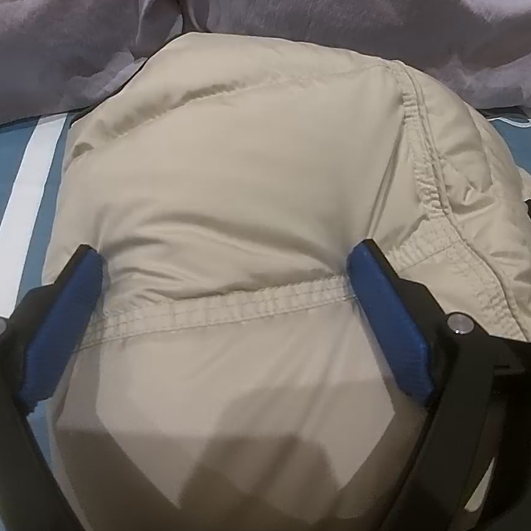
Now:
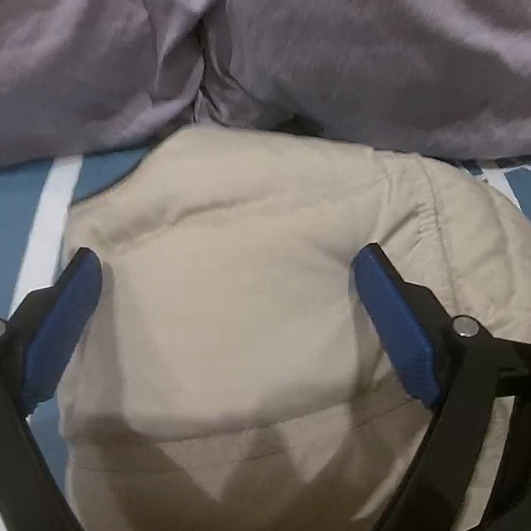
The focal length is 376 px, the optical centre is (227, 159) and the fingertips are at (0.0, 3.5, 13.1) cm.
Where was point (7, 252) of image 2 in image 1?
out of view
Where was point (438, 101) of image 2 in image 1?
[405, 46]
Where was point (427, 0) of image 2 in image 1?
out of view
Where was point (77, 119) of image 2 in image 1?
[62, 74]
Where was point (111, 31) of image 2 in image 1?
out of view
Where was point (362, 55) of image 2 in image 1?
[329, 0]
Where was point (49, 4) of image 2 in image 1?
out of view
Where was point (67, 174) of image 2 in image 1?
[51, 129]
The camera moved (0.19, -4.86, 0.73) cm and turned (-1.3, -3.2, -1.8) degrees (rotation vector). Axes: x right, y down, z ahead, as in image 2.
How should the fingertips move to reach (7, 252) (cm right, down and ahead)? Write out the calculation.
In image 1: out of view, so can't triangulate
Depth ~ 23.7 cm
Right of the camera ~ -16.2 cm
Down from the camera ~ 6.9 cm
From the fingertips = (right, down, depth) - fingertips = (-16.2, 6.9, 23.7) - (0.0, 3.5, 13.1) = (-16.2, 3.4, 10.6) cm
Would the fingertips close on that exact spot? no
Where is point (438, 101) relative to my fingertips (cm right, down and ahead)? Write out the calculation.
In image 1: (405, 46)
Lens distortion: too large to triangulate
Depth ~ 25.1 cm
Right of the camera ~ 16.0 cm
Down from the camera ~ -4.4 cm
From the fingertips = (right, down, depth) - fingertips = (16.0, -4.4, 25.1) - (0.0, 3.5, 13.1) = (16.0, -7.9, 12.0) cm
Would the fingertips close on that exact spot? no
